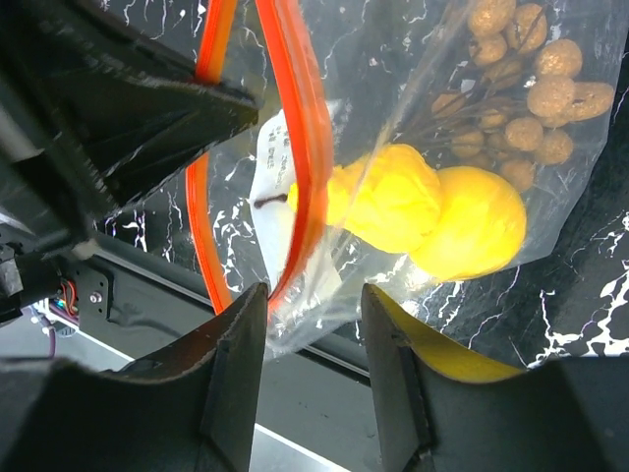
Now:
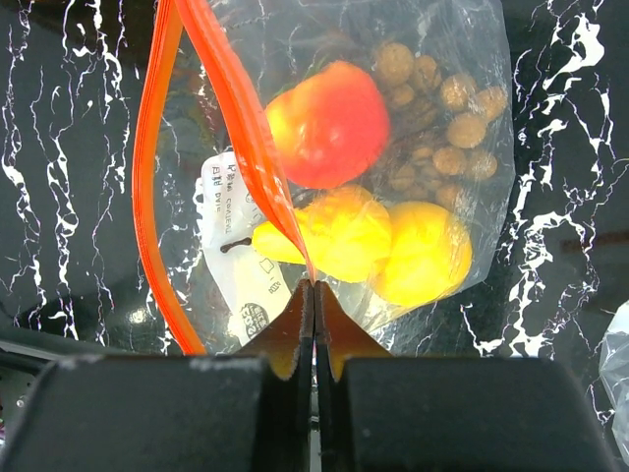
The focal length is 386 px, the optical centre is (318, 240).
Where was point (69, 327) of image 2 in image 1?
[139, 239]
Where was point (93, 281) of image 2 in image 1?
[166, 199]
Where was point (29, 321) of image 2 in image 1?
[106, 226]
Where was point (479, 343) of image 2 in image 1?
[551, 334]
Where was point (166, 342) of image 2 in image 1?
[227, 270]
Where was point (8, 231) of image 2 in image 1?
hidden
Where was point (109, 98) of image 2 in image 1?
[202, 10]
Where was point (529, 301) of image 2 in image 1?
[624, 301]
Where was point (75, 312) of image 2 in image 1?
[146, 225]
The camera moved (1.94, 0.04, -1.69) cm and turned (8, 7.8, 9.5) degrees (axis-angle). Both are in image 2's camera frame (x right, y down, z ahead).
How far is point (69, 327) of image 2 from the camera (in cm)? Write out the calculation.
In image 1: (139, 239)
Lens distortion: small
With the camera's turn undone = (139, 239) rotated by (-8, -7.8, -9.5) degrees = (74, 332)
Disparity in x = 74 - 69 = 5 px, too small to triangulate
Depth: about 43.1 cm
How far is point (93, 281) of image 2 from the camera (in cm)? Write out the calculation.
In image 1: (166, 199)
Lens distortion: small
With the camera's turn undone = (166, 199) rotated by (-8, -7.8, -9.5) degrees = (101, 284)
Disparity in x = 101 - 93 = 8 px, too small to triangulate
Depth: about 41.4 cm
